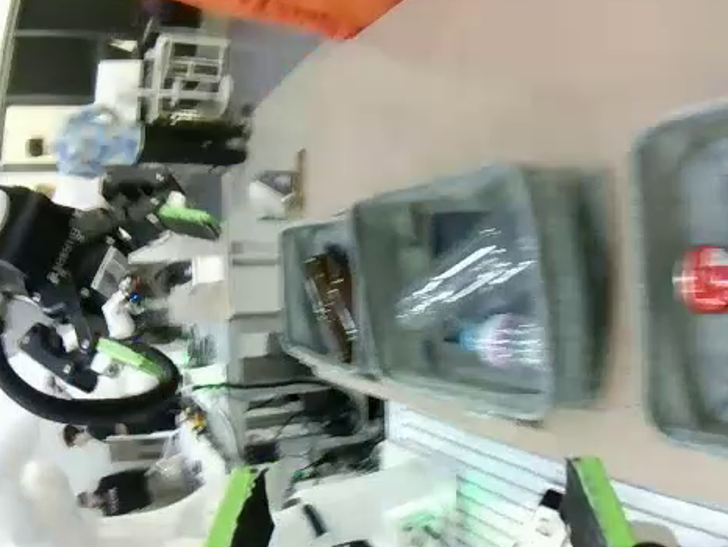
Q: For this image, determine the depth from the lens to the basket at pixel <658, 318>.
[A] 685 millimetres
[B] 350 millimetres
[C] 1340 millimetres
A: B
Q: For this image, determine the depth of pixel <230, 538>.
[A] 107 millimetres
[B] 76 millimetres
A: A
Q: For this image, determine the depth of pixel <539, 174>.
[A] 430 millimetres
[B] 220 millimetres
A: A
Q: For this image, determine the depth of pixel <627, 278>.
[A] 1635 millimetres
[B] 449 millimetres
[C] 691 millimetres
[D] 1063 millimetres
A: B
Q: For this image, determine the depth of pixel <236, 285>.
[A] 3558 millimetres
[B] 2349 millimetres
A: B
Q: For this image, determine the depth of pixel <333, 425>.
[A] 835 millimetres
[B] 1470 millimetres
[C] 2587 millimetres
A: C
